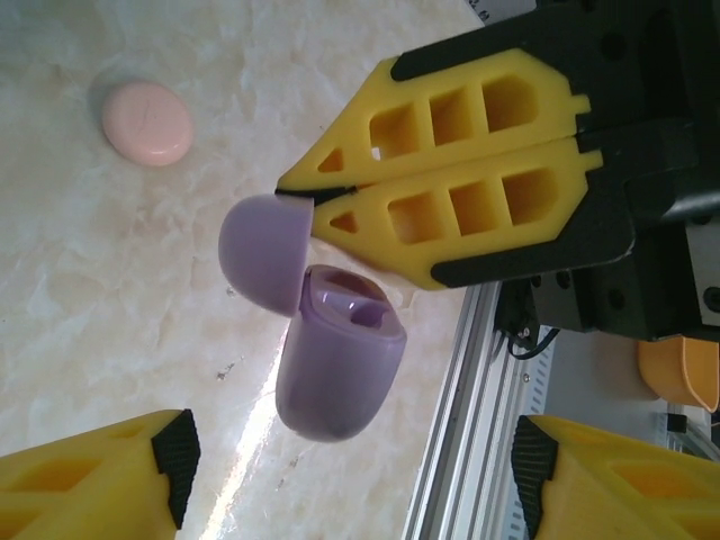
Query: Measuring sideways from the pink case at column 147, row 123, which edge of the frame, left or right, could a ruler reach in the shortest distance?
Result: left
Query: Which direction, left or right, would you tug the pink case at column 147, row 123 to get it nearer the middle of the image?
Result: right
